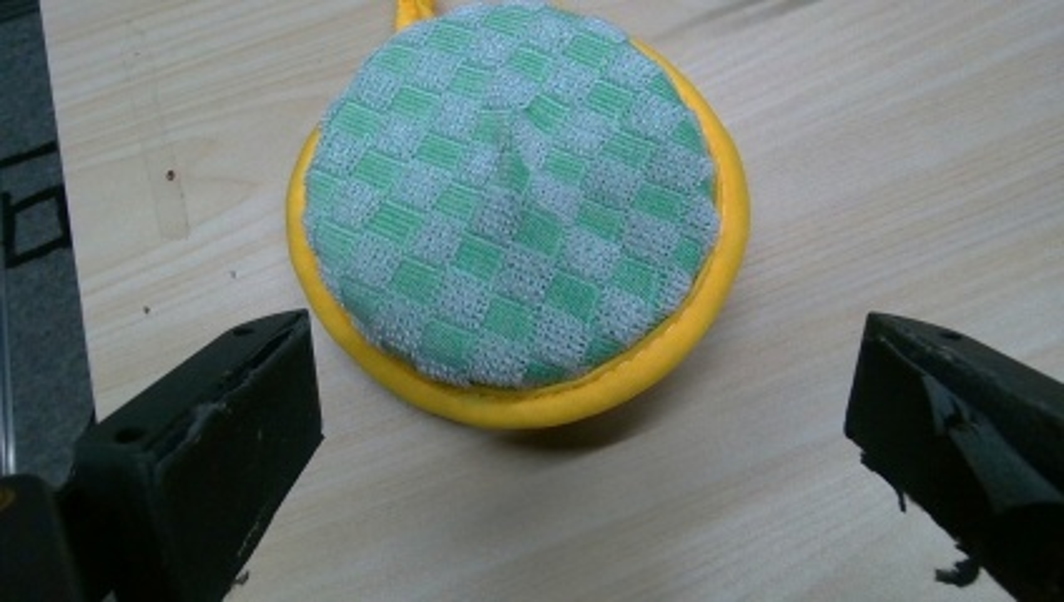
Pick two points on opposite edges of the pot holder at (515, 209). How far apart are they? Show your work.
Real span ~ 11.3 cm
Edges: (340, 95), (698, 340)
Apparent span = sqrt((698 - 340)**2 + (340 - 95)**2) = 434 px
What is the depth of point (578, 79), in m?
0.141
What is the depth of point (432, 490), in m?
0.144
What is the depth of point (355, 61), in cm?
18.4
